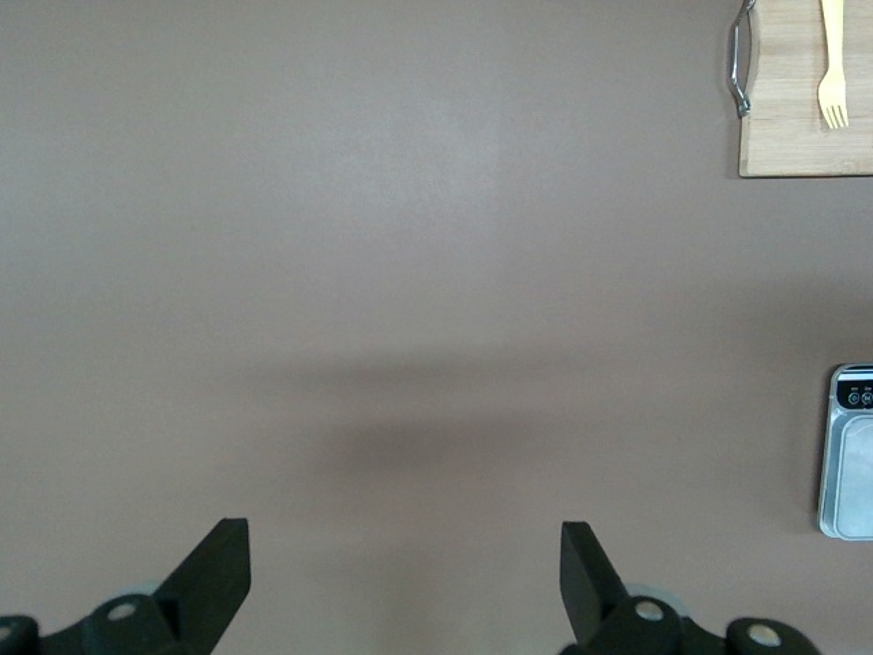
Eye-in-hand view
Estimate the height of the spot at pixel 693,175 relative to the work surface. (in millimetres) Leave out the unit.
0
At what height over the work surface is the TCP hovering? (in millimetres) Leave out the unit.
410
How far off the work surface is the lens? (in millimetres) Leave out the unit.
562
